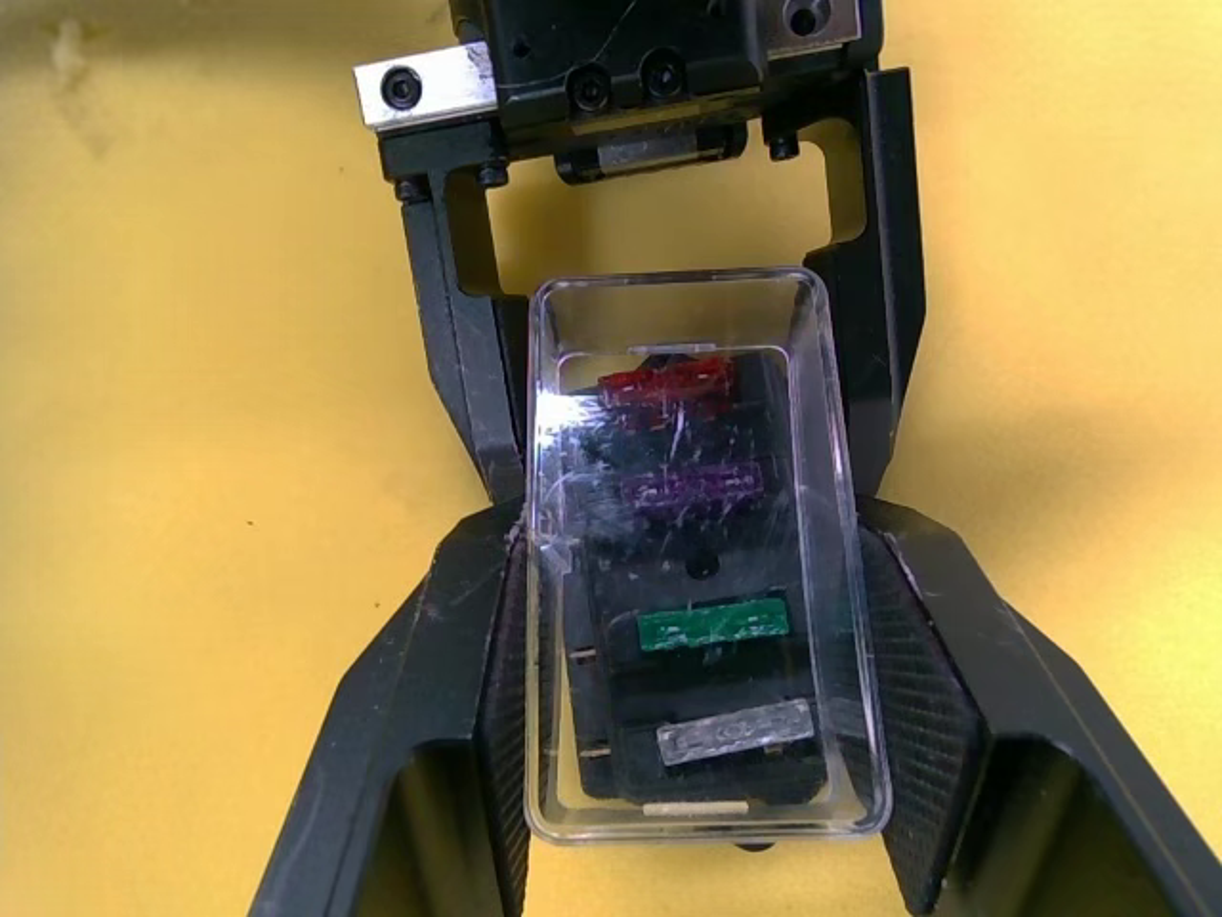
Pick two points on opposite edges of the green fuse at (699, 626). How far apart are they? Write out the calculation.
Physical size ≈ 1.7 cm
Endpoints: (640, 634), (784, 615)
Apparent size = sqrt((784 - 640)^2 + (634 - 615)^2) = 145 px
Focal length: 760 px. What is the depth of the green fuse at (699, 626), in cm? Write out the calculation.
Depth = focal length * physical size / apparent size = 760 * 1.7 / 145 = 8.9 cm
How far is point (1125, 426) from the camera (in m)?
0.122
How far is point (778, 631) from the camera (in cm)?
8.8
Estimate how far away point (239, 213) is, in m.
0.155
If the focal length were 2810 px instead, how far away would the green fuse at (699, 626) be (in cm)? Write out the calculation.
Depth = focal length * physical size / apparent size = 2810 * 1.7 / 145 = 32.9 cm
